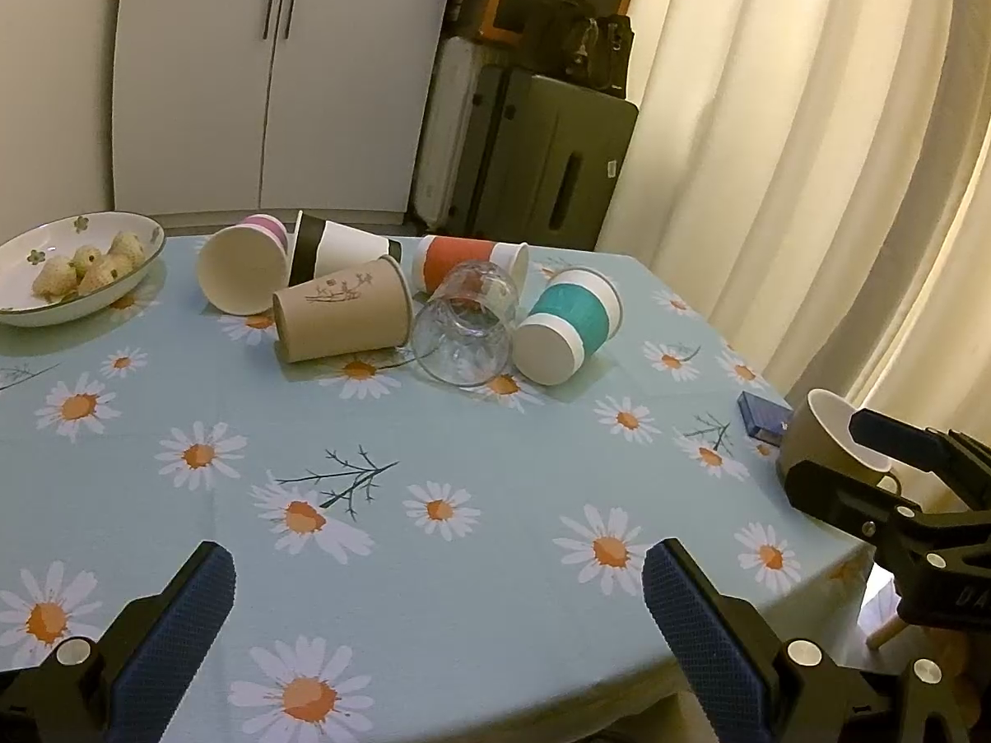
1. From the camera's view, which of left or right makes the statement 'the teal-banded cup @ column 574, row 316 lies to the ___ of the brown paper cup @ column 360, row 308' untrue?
Left
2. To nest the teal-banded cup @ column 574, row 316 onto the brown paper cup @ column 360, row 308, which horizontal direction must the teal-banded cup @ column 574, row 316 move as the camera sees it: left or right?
Left
